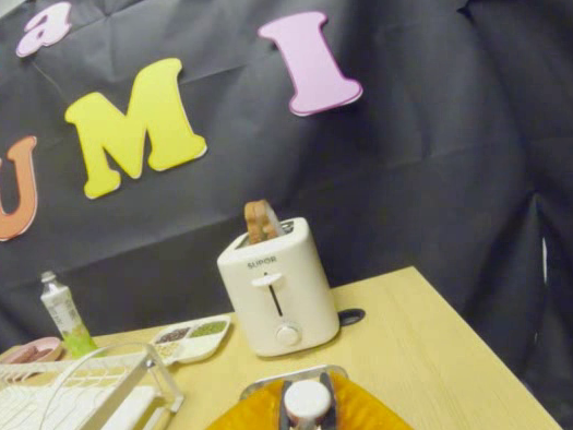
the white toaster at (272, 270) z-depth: 41.6 centimeters
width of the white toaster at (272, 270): 12.5 centimeters
